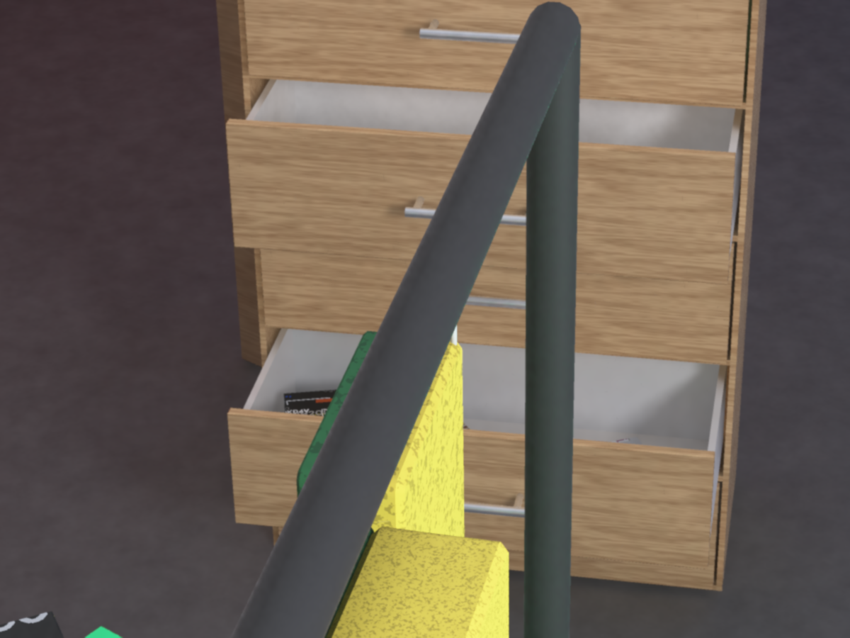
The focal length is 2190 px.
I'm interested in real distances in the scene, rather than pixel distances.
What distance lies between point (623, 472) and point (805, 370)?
78.0cm

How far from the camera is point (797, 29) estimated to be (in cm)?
408.5

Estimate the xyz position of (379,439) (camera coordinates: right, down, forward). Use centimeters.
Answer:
(-1.0, 2.7, 50.1)

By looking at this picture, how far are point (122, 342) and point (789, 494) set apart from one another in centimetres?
99.0

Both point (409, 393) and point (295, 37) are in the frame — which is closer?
point (409, 393)

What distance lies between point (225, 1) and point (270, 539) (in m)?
0.691

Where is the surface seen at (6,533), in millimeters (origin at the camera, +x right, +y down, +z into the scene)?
(-528, 271, 2770)

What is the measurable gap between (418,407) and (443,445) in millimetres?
71

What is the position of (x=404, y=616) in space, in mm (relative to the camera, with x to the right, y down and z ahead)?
(-5, 64, 476)

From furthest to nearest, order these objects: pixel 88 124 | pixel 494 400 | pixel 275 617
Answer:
pixel 88 124 → pixel 494 400 → pixel 275 617

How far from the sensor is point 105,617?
2621mm

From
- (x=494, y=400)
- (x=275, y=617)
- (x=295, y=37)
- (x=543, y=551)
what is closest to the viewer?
(x=275, y=617)

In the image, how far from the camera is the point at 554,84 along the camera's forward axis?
678 mm

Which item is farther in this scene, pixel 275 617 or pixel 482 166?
pixel 482 166

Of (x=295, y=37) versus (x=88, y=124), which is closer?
(x=295, y=37)

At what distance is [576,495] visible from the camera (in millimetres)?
2387

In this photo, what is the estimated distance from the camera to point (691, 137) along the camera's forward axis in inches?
98.42

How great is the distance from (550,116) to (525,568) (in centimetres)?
19.2

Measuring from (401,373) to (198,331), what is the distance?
8.802 ft

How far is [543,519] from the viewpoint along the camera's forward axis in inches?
31.93

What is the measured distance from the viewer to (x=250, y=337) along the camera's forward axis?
3.081m

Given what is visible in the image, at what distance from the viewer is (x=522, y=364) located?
102.86 inches

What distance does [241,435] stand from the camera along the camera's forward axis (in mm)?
2431
